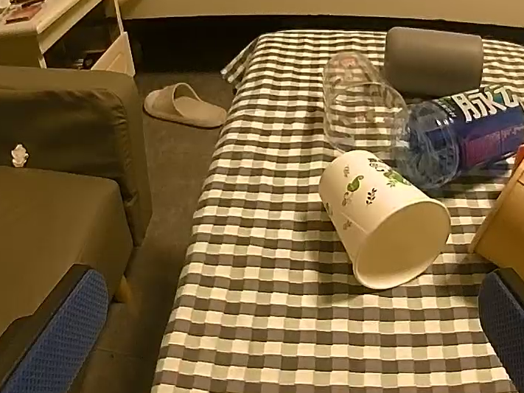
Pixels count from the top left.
Trimming the picture strip by strip from its bottom, does the slipper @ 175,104 survive longer than the white paper cup? -> Yes.
In the camera image, which way should you not move to go from the slipper toward the blue bottle @ 457,133, left or right? -> Left.
Which side of the blue bottle @ 457,133 needs a block so the slipper can't slide sideways into it, left or right, from the camera's view? -> Left.
Which is nearer to bumping into the top border of the picture: the blue bottle @ 457,133 or the white paper cup? -> The blue bottle.
If the photo were mistakenly rotated 180 degrees and then flipped left-to-right, which side of centre would the white paper cup be on, left or right? -> Right.
Compared with the spot now at the image centre, does the white paper cup slip out of the picture later or earlier when the camera turns left? -> Earlier.
